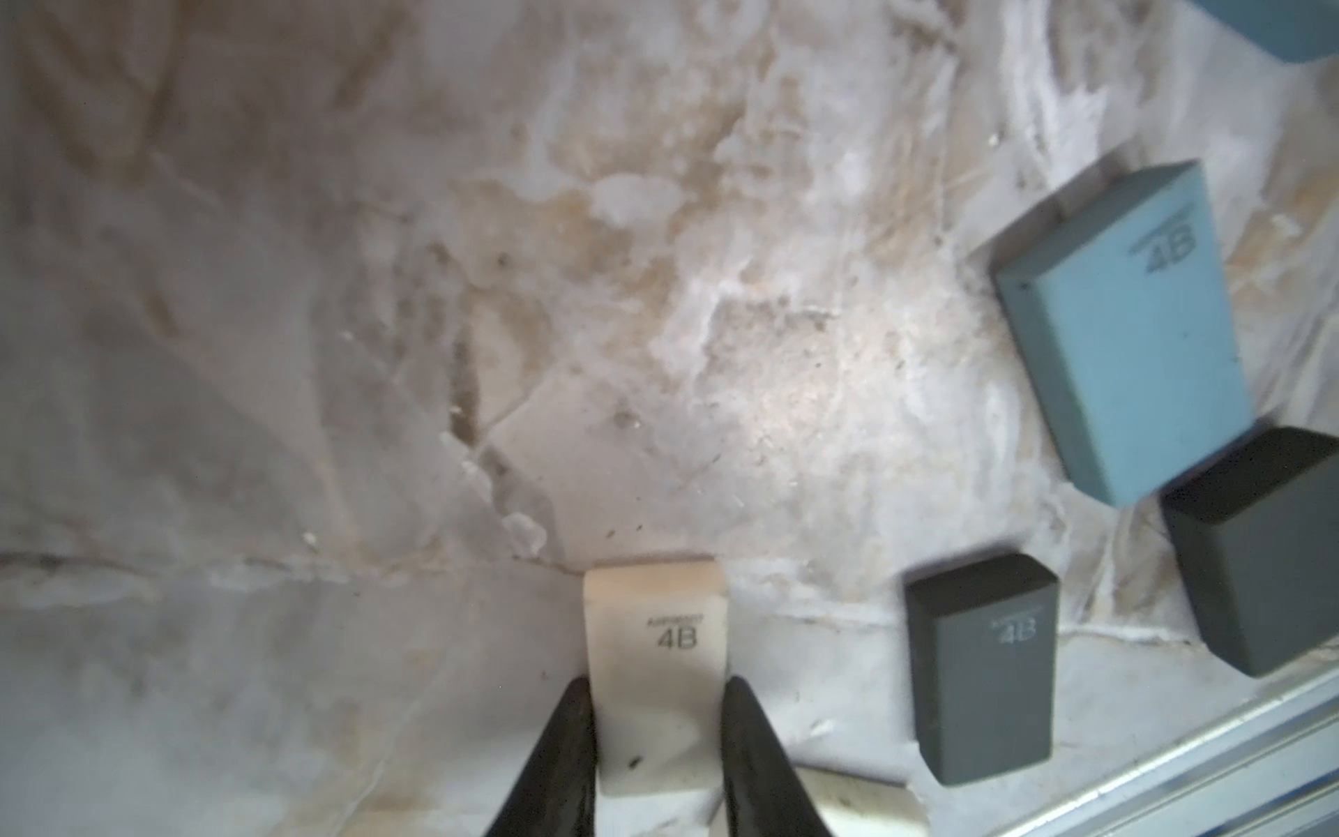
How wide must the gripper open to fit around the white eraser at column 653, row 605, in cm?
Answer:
2.3 centimeters
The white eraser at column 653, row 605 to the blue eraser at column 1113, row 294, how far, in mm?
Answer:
81 millimeters
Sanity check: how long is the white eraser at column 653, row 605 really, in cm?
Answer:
4.2 centimeters
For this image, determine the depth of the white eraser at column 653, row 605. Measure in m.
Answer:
0.077 meters
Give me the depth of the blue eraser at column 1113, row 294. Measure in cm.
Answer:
6.7 centimeters
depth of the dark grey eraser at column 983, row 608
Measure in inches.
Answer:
3.2 inches
